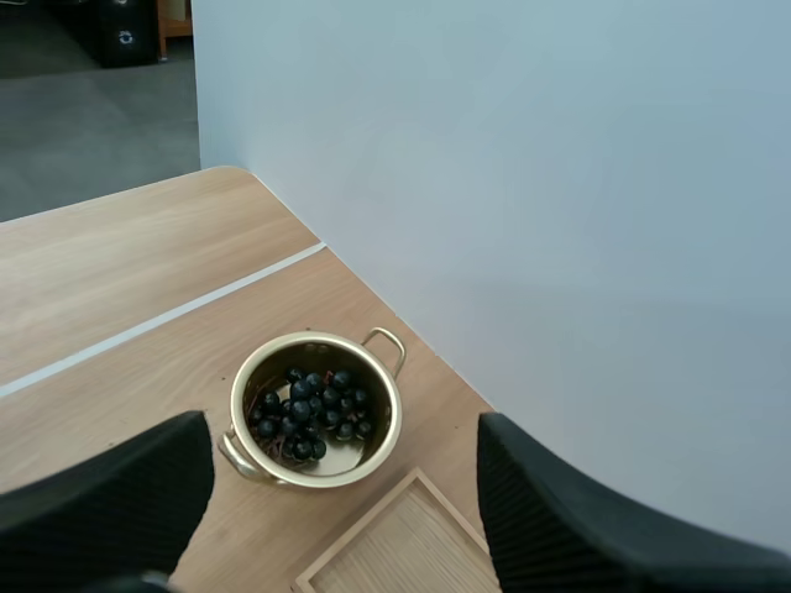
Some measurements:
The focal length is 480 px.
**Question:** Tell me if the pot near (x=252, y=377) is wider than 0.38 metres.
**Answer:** nope

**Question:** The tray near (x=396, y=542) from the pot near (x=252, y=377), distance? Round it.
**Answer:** approx. 0.21 metres

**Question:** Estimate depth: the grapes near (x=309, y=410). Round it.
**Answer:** approx. 0.47 metres

